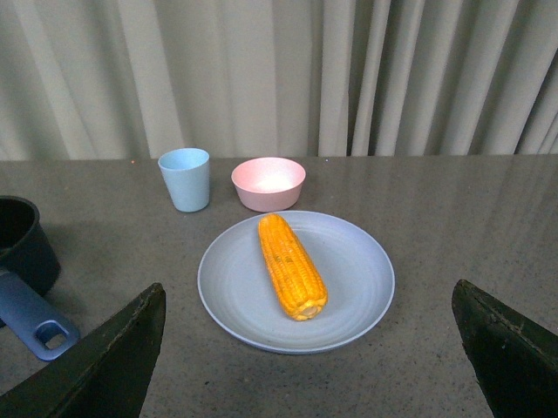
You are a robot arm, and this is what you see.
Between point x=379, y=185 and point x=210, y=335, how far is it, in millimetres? Roughly 404 mm.
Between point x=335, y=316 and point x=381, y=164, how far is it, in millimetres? Roughly 411 mm.
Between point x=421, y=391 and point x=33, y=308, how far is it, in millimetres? Roughly 336 mm.
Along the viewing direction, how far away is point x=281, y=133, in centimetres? Roughly 68.9 cm.
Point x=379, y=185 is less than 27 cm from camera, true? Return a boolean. False
